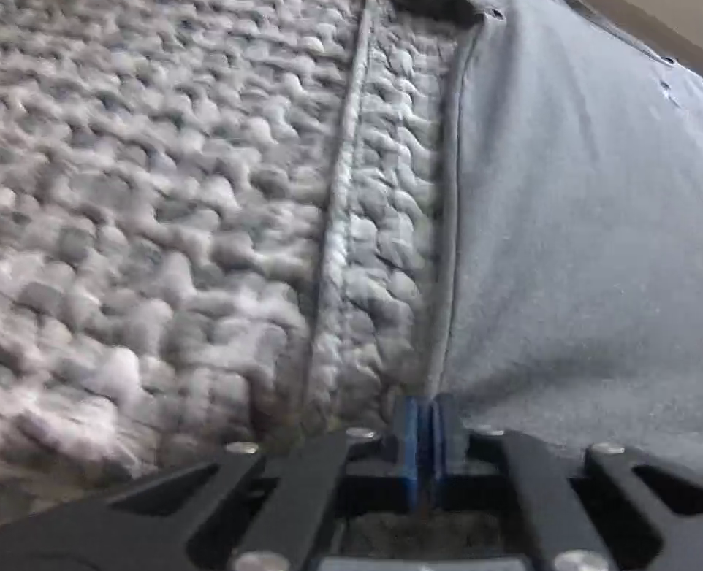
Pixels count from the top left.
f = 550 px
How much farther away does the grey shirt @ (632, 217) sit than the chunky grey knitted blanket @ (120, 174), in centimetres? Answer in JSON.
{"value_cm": 5.2}
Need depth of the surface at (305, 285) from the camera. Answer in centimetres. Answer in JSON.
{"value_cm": 21.8}
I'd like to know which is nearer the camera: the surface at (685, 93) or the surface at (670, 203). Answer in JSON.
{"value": "surface at (670, 203)"}
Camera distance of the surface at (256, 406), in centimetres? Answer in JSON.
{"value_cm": 18.5}
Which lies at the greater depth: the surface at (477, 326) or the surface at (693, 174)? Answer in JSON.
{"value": "surface at (693, 174)"}
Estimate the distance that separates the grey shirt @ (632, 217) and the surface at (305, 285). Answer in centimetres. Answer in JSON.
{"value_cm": 19.8}
